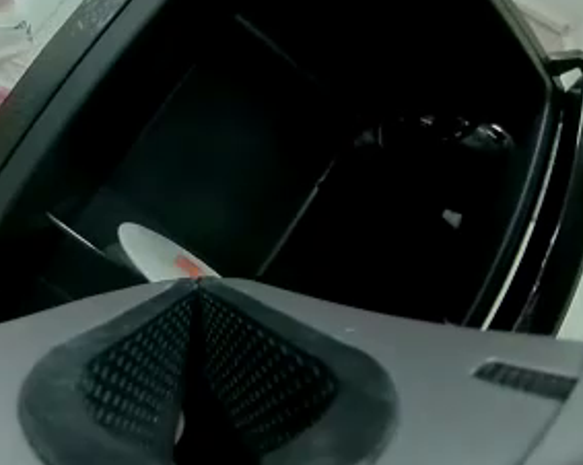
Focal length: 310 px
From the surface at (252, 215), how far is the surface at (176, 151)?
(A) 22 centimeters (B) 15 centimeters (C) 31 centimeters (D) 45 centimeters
B

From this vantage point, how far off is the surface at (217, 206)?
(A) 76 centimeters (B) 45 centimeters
B

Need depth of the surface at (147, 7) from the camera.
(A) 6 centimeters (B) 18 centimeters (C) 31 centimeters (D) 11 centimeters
D

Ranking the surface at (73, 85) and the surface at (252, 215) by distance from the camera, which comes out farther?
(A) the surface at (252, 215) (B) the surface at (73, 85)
A

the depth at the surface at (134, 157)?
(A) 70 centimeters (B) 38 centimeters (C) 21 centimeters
B

